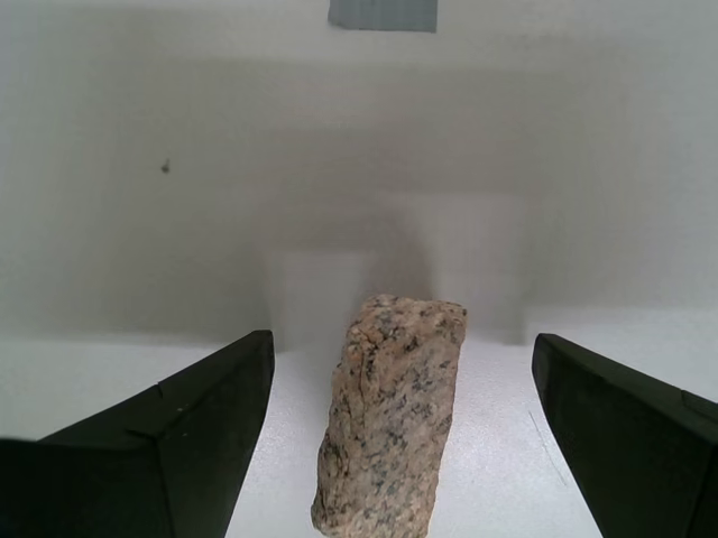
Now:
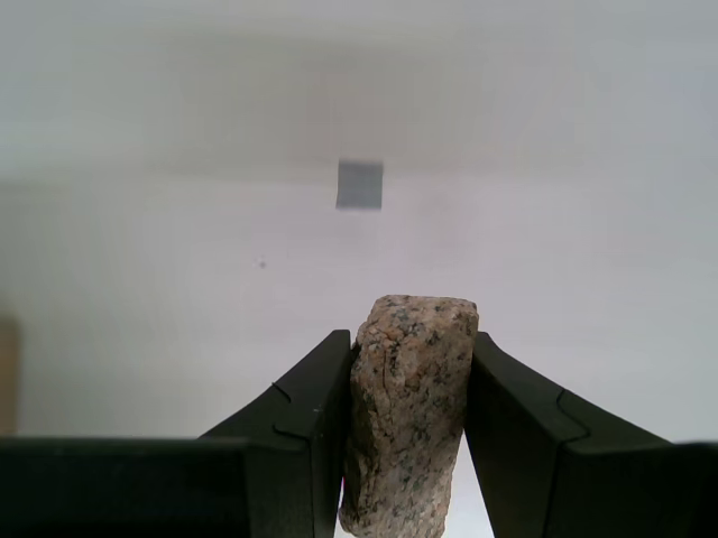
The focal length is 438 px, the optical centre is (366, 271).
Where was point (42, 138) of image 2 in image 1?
out of view
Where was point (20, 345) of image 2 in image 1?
out of view
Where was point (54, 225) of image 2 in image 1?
out of view
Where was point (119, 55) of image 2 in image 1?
out of view
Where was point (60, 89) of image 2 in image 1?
out of view
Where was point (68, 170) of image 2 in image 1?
out of view
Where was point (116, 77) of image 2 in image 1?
out of view
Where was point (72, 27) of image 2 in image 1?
out of view
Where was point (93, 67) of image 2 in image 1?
out of view
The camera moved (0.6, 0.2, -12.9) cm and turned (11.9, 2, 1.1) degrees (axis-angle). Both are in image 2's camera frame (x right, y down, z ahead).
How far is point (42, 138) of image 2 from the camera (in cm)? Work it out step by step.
Same point in image 1: out of view, so can't triangulate
Estimated depth ≈ 28.2 cm
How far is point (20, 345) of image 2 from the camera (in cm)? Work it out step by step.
Same point in image 1: out of view, so can't triangulate
Estimated depth ≈ 26.4 cm
